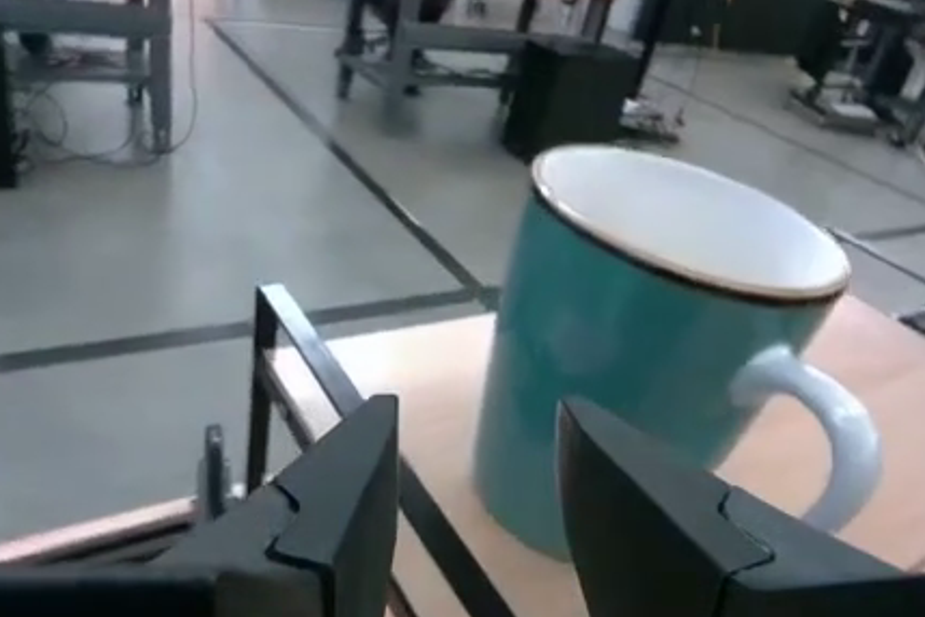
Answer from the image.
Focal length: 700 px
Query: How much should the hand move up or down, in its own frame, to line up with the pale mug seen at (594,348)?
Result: 2.2 centimetres down
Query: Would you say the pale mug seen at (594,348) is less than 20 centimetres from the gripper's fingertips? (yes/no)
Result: Yes
